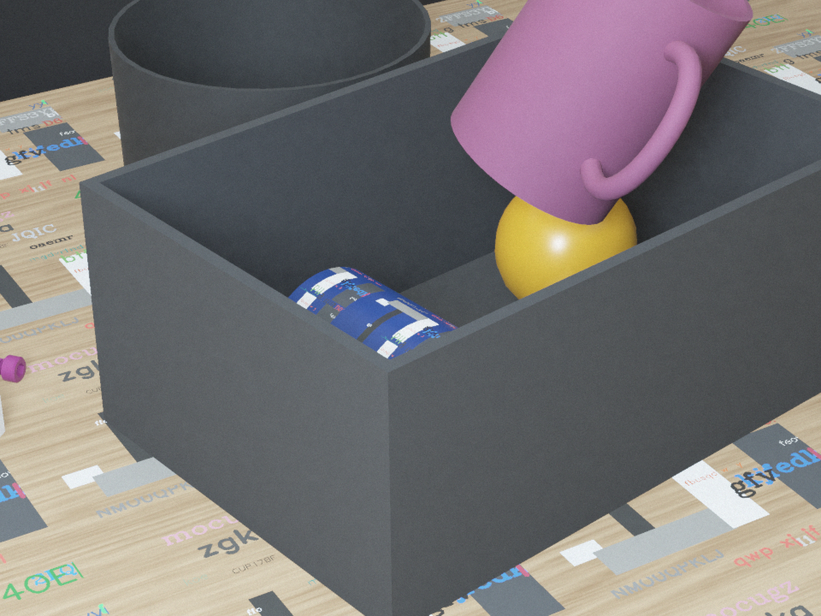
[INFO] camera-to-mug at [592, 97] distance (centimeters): 84.0
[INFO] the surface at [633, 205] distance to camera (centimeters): 100.6
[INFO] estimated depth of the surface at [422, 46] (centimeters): 101.2
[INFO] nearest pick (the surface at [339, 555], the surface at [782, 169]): surface at [339, 555]
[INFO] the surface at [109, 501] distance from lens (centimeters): 83.1
